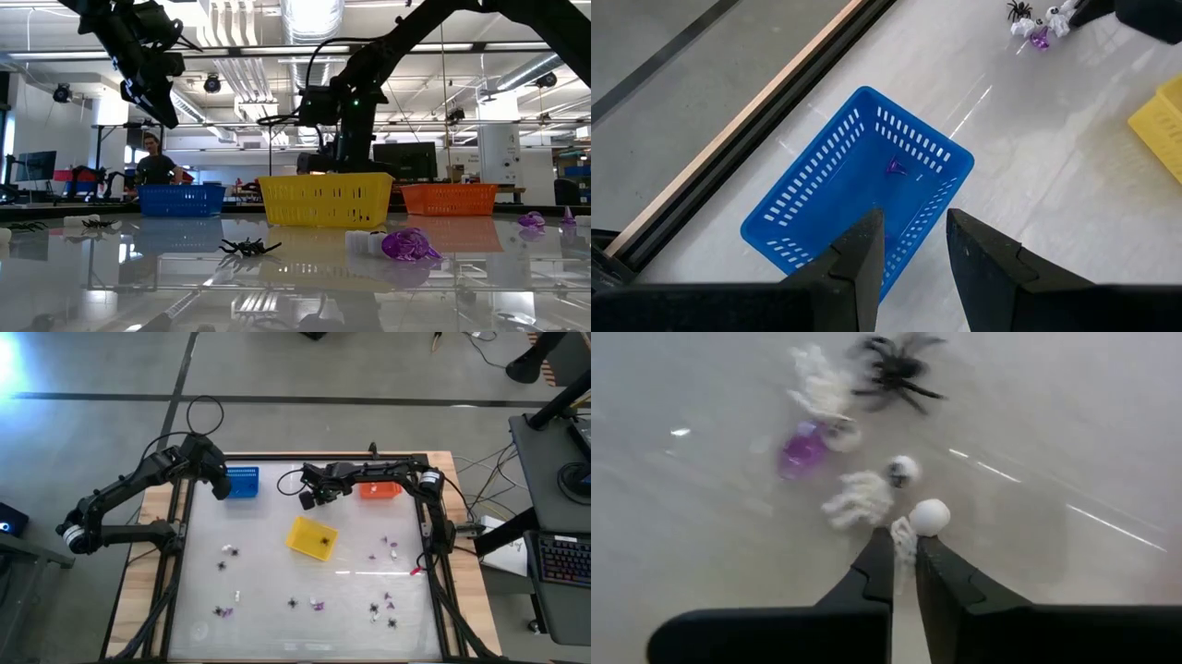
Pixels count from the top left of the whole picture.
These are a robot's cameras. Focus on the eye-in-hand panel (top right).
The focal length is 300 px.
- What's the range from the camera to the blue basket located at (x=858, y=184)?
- It's roughly 0.283 m from the lens.
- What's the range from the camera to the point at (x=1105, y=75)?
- It's roughly 0.318 m from the lens.
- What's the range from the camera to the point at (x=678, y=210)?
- It's roughly 0.266 m from the lens.
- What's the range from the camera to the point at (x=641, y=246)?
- It's roughly 0.259 m from the lens.
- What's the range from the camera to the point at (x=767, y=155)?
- It's roughly 0.293 m from the lens.
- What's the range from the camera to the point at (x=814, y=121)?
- It's roughly 0.303 m from the lens.
